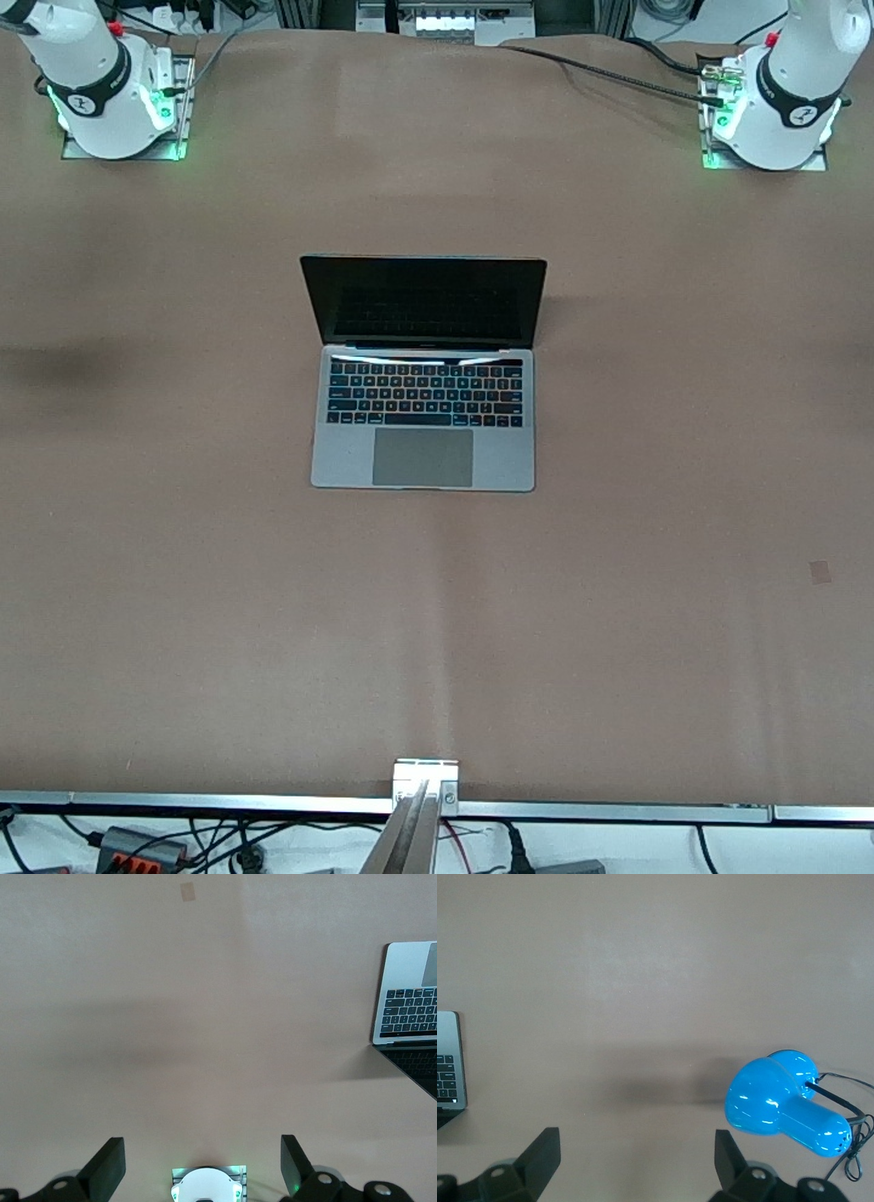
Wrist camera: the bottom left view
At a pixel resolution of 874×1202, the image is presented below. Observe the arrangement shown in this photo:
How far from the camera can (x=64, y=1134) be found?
0.645 m

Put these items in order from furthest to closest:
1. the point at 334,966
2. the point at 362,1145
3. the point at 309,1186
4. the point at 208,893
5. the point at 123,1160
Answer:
the point at 362,1145
the point at 334,966
the point at 208,893
the point at 123,1160
the point at 309,1186

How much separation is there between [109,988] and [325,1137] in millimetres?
614

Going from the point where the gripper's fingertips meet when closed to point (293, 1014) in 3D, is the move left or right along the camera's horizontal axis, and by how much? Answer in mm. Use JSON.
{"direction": "right", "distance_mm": 163}

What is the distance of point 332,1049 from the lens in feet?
1.916

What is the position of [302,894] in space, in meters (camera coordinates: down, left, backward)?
(-0.269, -0.150, -0.481)

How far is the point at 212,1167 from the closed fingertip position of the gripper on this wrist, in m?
0.585

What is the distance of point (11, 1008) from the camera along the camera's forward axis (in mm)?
540

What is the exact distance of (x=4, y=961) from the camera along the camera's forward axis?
51.0cm

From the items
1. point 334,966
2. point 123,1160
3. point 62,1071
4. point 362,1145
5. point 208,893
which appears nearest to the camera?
point 123,1160

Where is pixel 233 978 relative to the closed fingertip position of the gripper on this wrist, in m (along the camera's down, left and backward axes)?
(-0.186, -0.035, -0.365)

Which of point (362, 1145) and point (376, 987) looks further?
point (362, 1145)

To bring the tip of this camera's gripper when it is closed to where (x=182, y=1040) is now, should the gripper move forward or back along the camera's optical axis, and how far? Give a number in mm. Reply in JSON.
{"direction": "forward", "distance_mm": 406}

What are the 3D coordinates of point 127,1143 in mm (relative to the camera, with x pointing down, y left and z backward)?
(256, 233, -656)

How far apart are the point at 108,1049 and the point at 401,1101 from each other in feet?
2.278

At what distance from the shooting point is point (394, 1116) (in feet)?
2.122

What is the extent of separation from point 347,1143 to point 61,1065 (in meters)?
0.716

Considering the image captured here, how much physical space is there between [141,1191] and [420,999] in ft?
2.674

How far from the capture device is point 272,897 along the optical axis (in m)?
0.483

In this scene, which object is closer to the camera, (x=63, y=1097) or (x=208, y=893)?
(x=208, y=893)

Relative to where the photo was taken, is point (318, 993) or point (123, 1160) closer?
point (123, 1160)

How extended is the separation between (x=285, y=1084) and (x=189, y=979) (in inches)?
12.44

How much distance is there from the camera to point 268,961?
0.520 m

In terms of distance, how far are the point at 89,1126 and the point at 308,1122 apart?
536mm

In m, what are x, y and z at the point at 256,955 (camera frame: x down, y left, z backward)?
(-0.168, -0.070, -0.515)

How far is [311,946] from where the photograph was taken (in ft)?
1.678

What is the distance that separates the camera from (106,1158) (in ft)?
0.411
